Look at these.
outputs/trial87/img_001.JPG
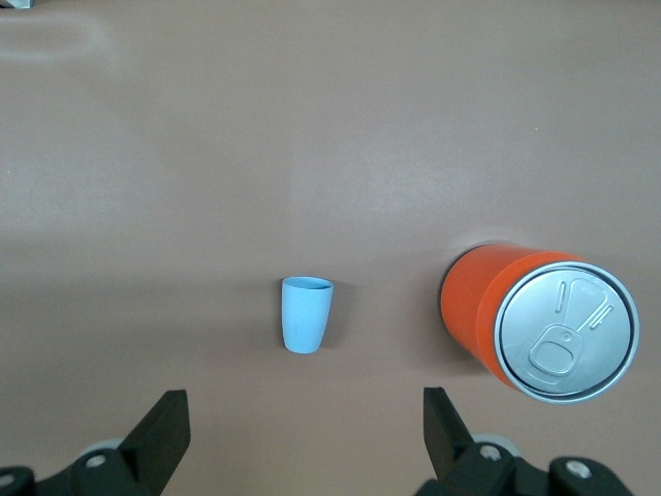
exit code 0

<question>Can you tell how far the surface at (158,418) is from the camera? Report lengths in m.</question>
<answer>0.126 meters.</answer>
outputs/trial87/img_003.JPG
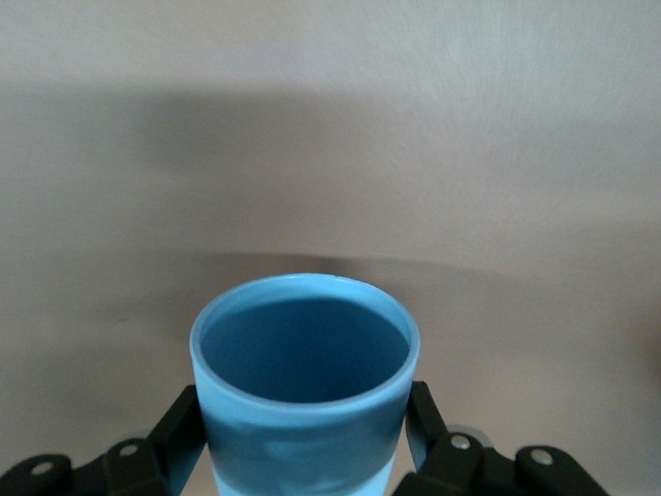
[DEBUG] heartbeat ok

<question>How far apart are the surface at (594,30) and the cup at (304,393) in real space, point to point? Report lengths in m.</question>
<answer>0.194 meters.</answer>
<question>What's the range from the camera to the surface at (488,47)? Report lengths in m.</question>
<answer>0.159 meters.</answer>
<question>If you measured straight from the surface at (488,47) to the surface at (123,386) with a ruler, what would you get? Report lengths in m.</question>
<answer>0.256 meters.</answer>
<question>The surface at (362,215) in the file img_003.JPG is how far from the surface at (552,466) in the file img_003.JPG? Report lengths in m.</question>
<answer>0.121 meters.</answer>
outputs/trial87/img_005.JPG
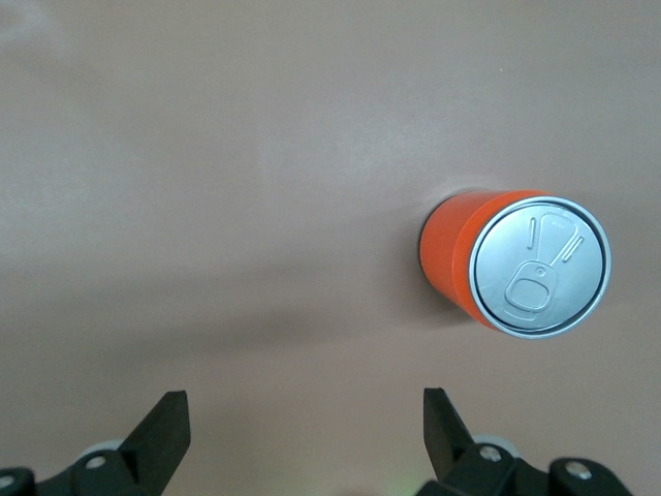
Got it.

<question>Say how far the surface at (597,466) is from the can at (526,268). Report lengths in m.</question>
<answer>0.384 meters.</answer>
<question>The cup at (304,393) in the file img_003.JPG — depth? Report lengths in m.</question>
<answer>0.186 meters.</answer>
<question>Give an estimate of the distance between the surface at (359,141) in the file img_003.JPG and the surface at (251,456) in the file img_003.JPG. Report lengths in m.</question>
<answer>0.127 meters.</answer>
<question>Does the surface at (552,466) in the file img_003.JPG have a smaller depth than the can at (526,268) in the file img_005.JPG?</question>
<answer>Yes.</answer>
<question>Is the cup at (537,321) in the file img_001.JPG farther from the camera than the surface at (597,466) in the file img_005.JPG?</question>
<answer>Yes.</answer>
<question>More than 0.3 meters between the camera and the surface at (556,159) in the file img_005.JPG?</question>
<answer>Yes.</answer>
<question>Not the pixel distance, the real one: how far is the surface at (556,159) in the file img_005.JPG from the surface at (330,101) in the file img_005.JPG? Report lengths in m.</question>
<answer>0.368 meters.</answer>
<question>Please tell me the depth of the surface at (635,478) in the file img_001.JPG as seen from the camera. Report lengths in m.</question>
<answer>0.669 meters.</answer>
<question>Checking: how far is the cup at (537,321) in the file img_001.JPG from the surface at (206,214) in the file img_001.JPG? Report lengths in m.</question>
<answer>0.496 meters.</answer>
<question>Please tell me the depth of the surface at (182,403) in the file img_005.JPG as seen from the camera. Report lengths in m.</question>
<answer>0.144 meters.</answer>
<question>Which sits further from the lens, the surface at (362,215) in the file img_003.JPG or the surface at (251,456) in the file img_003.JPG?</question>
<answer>The surface at (362,215) in the file img_003.JPG.</answer>
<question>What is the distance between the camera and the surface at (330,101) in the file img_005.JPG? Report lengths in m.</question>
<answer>0.613 meters.</answer>
